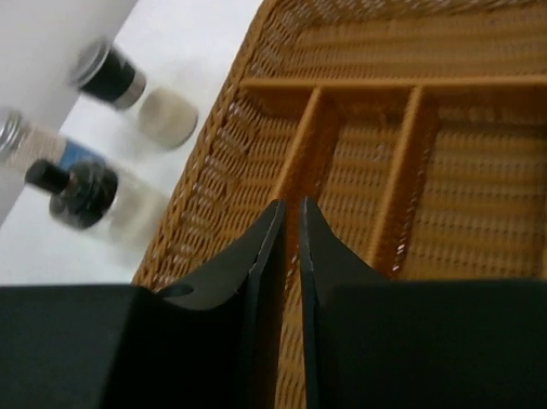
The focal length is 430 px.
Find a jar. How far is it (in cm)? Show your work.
Position in the image: (104, 74)
Opposite edges: (79, 57), (192, 131)
Size in the image = √((192 − 79)² + (131 − 57)²) = 135 px
Real size ≈ 13.7 cm
Distance = focal length × real size / size in the image = 430 × 13.7 / 135 = 43.6 cm
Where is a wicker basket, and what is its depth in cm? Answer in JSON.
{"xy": [412, 90], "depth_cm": 29.5}
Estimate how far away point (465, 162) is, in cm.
30.5
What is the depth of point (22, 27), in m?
0.667
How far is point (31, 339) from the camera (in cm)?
3.1
